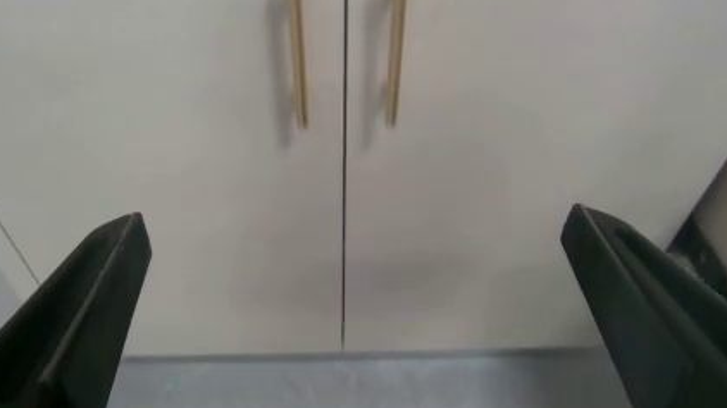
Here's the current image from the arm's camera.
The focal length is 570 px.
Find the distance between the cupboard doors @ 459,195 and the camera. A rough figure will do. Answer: 62cm.
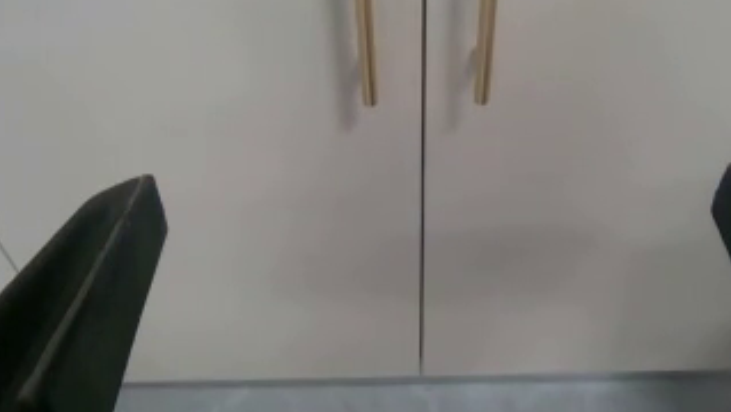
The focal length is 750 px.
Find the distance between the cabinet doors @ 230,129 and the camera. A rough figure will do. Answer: 57cm.
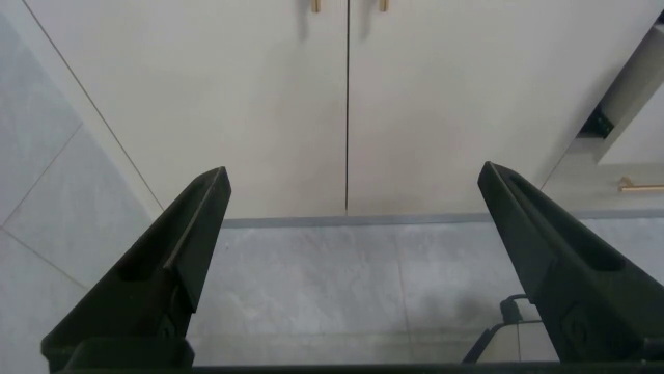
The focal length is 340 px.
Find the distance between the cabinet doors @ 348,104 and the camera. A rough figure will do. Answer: 52cm.
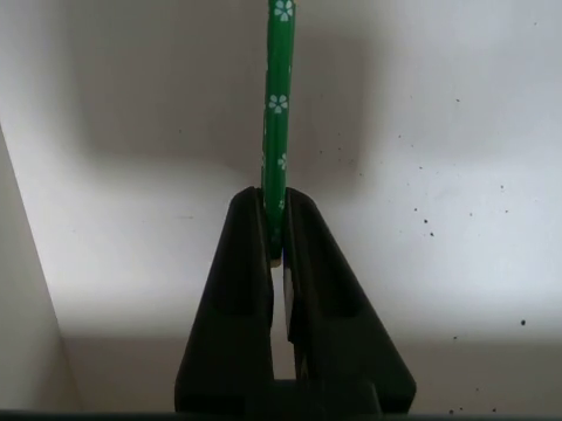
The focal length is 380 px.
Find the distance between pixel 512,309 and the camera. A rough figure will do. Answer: 18cm.
